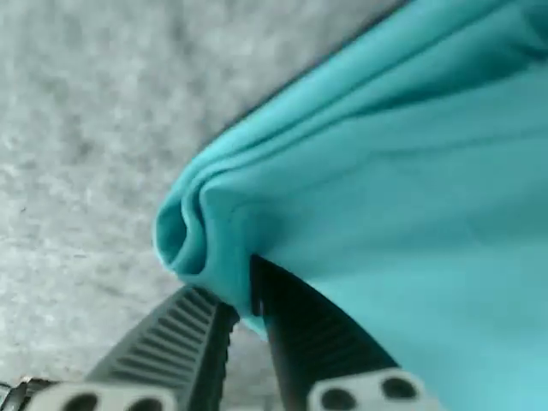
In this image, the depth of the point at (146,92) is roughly 10.3 centimeters.
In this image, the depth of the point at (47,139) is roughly 11.8 centimeters.
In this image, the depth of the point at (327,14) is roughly 8.6 centimeters.
